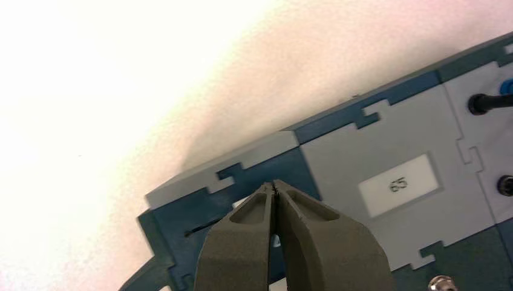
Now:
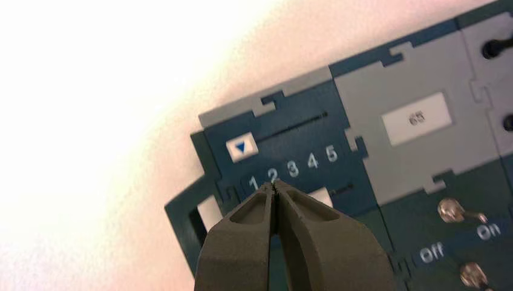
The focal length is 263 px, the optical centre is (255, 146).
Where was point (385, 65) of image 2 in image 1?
[359, 127]
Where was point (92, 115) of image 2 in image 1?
[45, 173]
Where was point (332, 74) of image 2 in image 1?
[298, 141]
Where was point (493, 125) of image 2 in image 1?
[486, 189]
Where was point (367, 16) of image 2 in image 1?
[345, 53]
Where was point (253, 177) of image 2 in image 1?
hidden
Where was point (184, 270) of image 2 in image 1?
out of view
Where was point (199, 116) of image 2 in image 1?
[146, 196]
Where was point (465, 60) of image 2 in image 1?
[451, 117]
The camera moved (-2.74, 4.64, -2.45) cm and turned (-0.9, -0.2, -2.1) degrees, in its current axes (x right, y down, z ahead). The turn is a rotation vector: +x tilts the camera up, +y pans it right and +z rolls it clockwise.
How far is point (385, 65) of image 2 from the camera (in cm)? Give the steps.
Same point in image 1: (359, 127)
Lens distortion: small
With the camera's turn undone = (359, 127) rotated by (0.9, 0.2, 2.1) degrees = (361, 127)
Parallax in y = 127 − 65 = 62 px
Pixels from centre = 127 − 146 = -19 px
Depth = (focal length × move down − pixels from centre × move ahead) ÷ parallax = (263 × 4.64 − (-19) × (-2.45)) ÷ 62 = (1220.32 − 46.55) ÷ 62 = 1173.77 ÷ 62 = 18.9 cm
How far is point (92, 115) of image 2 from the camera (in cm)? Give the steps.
Same point in image 1: (45, 173)
Lens distortion: small
With the camera's turn undone = (45, 173) rotated by (0.9, 0.2, 2.1) degrees = (46, 161)
Parallax in x = 46 − 92 = -46 px
Pixels from centre = 46 − 255 = -209 px
Depth = (focal length × move right − pixels from centre × move ahead) ÷ parallax = (263 × (-2.74) − (-209) × (-2.45)) ÷ (-46) = (-720.62 − 512.05) ÷ (-46) = -1232.67 ÷ (-46) = 26.8 cm
